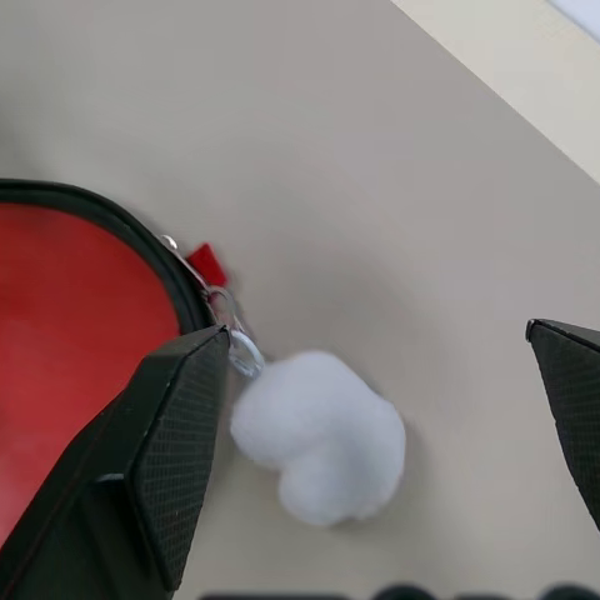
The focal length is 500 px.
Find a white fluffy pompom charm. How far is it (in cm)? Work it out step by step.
Location: (310, 421)
Edge pixels: (253, 382), (388, 500)
Size in the image = √((388 - 253)² + (500 - 382)²) = 179 px
True size ≈ 7.3 cm
Distance = focal length · true size / size in the image = 500 · 7.3 / 179 = 20.4 cm
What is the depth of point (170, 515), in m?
0.068
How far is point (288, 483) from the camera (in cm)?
19.3
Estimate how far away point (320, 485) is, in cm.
19.4
